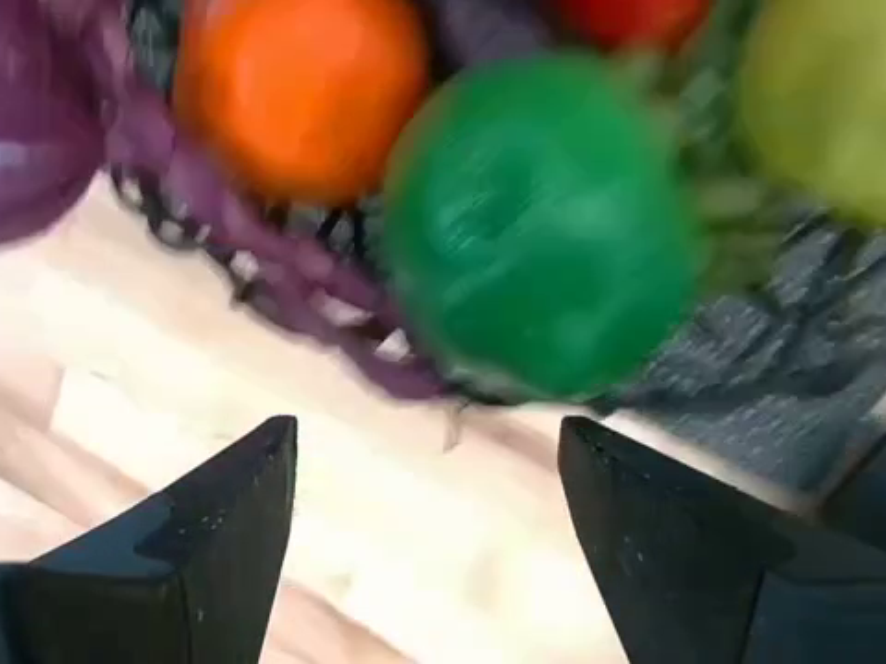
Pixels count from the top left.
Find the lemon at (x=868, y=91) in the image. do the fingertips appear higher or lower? In the image, the fingertips appear lower than the lemon at (x=868, y=91).
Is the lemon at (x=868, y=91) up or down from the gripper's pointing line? Move the gripper up.
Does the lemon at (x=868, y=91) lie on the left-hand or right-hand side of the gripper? For the lemon at (x=868, y=91), it's right.
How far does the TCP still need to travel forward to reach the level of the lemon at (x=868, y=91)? I'd say 3.7 centimeters.
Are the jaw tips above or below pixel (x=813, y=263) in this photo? In the photo, the jaw tips are below pixel (x=813, y=263).
